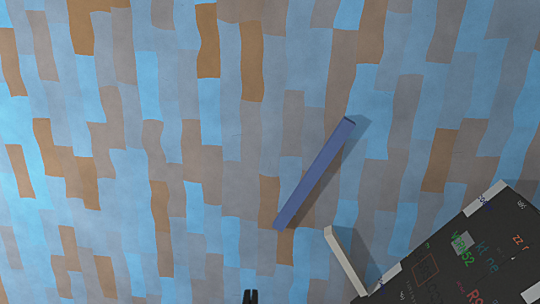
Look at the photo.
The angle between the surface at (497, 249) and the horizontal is 90 degrees.
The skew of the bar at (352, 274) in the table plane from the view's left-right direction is 60 degrees.
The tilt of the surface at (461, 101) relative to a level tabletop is 0 degrees.
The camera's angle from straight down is 24 degrees.
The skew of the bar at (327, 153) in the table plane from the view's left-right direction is 62 degrees.
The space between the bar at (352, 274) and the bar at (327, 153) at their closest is 1.6 inches.
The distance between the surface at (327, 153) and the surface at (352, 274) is 6.2 inches.
